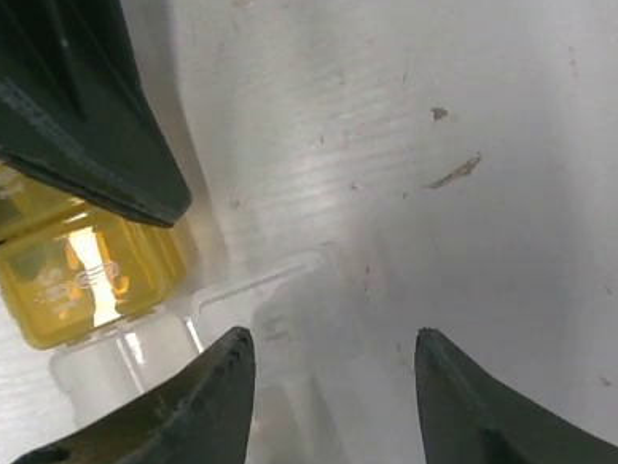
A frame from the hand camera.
Query: Find the distance between the spot at column 239, row 322 and the camera. Answer in cm. Return JSON.
Result: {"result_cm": 17.7}
Query: Tell me how far into the scene the spot at column 238, row 18 sits, measured from the camera. Answer in cm. Return JSON.
Result: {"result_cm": 17.1}
Query: How far are the spot at column 564, row 21 and the spot at column 89, row 326 from each other? Answer in cm. Return JSON.
Result: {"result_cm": 14.3}
Query: What's the z-distance of the spot at column 362, row 29 from the camera? Answer in cm. Return JSON.
Result: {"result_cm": 16.6}
